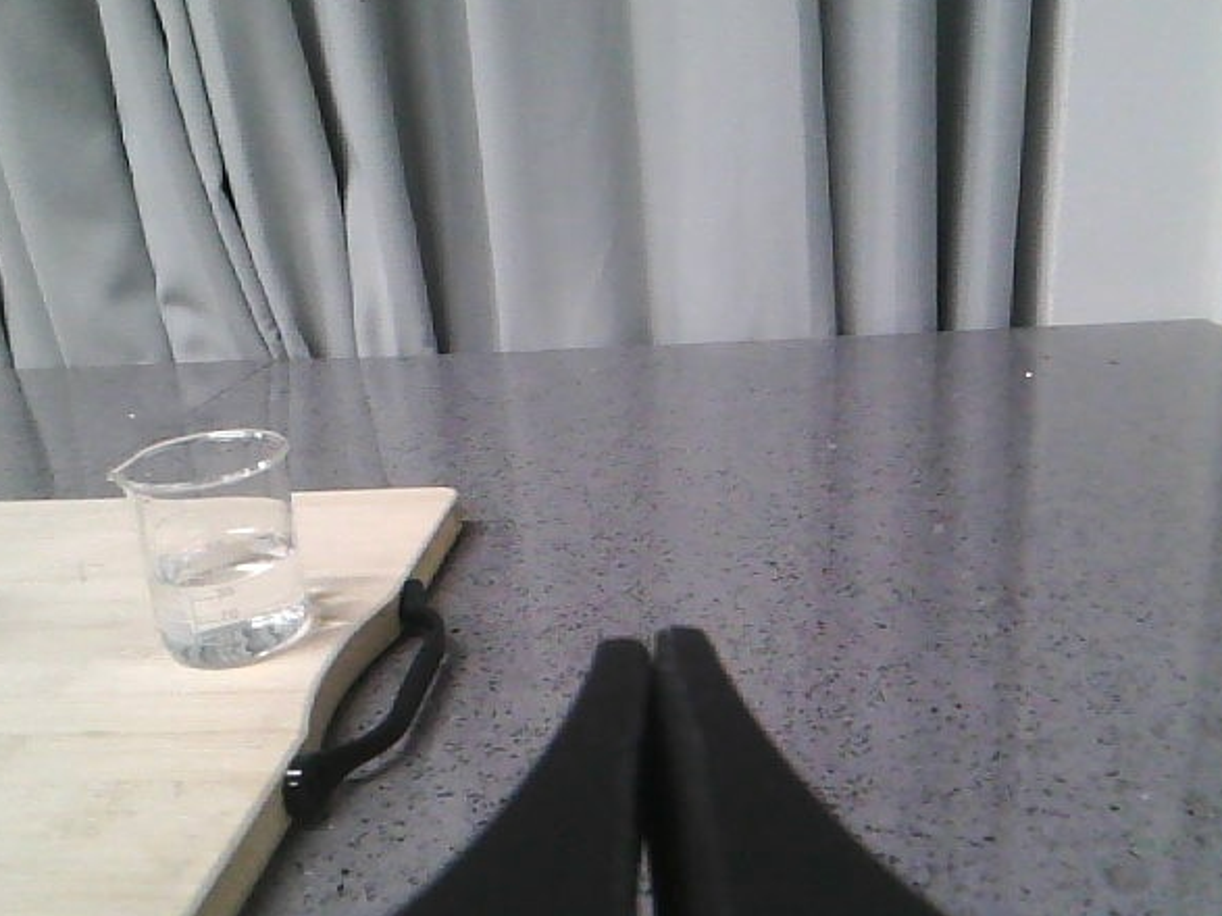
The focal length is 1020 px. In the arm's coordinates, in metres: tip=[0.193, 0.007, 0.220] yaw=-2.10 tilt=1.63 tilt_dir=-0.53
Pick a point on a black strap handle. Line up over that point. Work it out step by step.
Black strap handle: pixel (411, 692)
Where the gripper would land: below the picture
Offset right in the picture ≈ -0.083 m
Offset up in the picture ≈ 0.164 m
Picture right, in the arm's axes = (cos(yaw), sin(yaw)) = (cos(-2.10), sin(-2.10)) = (-0.505, -0.863)
Picture up, in the arm's axes = (-sin(yaw), cos(yaw)) = (0.863, -0.505)
Move = offset right * picture right + offset up * picture up = -0.083 * (-0.505, -0.863) + 0.164 * (0.863, -0.505) = (0.183, -0.011) m
New position = tip + move = (0.193, 0.007) + (0.183, -0.011) = (0.376, -0.004) m
Length of the move = sqrt(0.183^2 + (-0.011)^2) = 0.183 m
Lined up already (within 0.02 m)? 0.183 >= 0.02, so no
